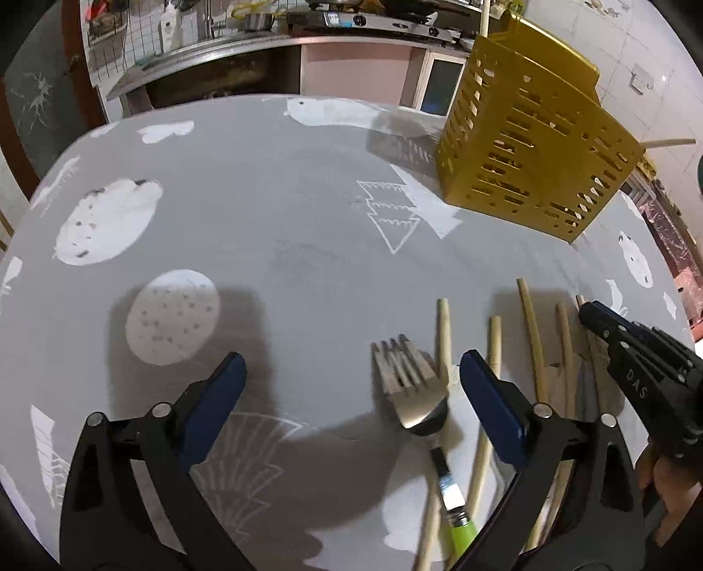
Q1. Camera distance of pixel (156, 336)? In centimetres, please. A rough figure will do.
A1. It's about 11cm away.

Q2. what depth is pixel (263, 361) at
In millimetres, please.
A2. 118mm or so.

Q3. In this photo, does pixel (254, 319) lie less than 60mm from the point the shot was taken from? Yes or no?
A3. no

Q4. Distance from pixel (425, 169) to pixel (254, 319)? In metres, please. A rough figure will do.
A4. Best guess: 0.18m.

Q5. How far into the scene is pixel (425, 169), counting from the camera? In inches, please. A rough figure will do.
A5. The camera is 8in from pixel (425, 169).

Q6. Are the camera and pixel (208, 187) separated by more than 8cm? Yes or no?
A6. yes

